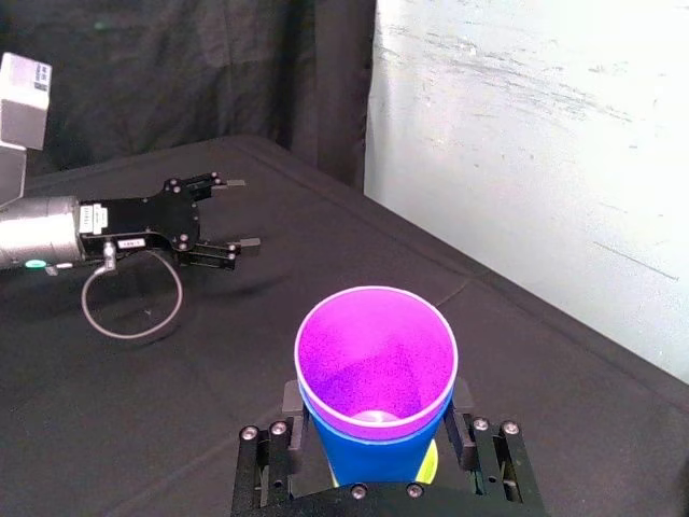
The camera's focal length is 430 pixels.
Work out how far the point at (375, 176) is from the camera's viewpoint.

1050mm

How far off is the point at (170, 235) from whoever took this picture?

370mm

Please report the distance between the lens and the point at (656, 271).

615mm

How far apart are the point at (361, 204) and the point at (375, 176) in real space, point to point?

430mm

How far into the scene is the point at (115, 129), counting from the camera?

708mm

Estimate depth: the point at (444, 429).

345mm

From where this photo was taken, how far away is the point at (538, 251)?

758mm

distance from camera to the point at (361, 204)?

642mm

